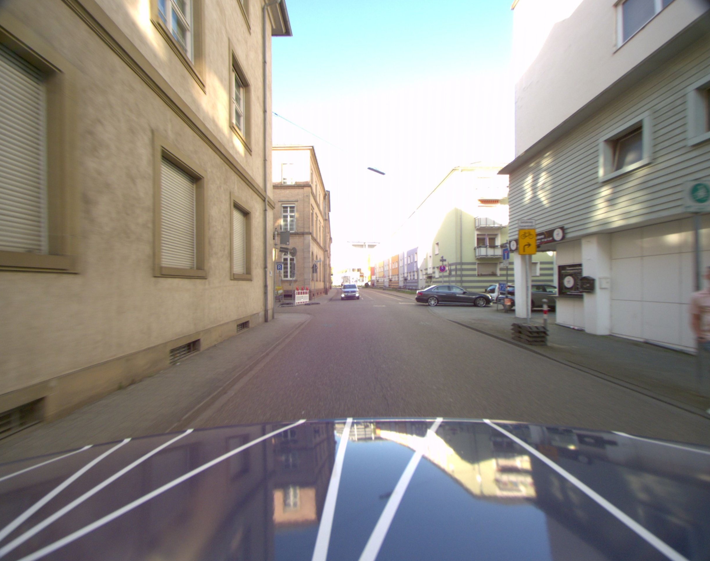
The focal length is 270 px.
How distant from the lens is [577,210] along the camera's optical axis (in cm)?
821

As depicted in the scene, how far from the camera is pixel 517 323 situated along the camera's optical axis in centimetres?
1074

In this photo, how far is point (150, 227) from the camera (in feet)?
14.1

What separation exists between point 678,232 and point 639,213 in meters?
0.79

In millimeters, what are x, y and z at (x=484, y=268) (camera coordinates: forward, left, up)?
(25800, -12431, 1148)

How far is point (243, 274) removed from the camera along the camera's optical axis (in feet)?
28.0

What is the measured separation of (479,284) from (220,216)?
24.2 m

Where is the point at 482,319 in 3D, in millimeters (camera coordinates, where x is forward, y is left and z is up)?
(11932, -5651, -1735)

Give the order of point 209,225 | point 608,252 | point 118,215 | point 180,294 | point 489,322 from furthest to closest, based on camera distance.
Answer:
point 489,322 → point 608,252 → point 209,225 → point 180,294 → point 118,215

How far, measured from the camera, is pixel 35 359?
2667mm

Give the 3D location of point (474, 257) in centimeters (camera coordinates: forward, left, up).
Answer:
(2546, -1123, 217)

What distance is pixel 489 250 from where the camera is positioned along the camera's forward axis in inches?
964

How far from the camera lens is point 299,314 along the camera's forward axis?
1402 centimetres

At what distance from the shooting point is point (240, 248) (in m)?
8.37

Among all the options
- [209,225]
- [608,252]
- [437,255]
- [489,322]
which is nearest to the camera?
[209,225]

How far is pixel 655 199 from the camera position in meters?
6.10

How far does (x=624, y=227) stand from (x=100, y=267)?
10653mm

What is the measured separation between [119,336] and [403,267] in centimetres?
4821

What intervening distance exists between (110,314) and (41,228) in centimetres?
125

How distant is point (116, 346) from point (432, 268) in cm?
3231

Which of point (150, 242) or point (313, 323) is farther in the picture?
point (313, 323)

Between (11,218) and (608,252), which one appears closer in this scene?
(11,218)

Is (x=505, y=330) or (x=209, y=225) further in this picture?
(x=505, y=330)
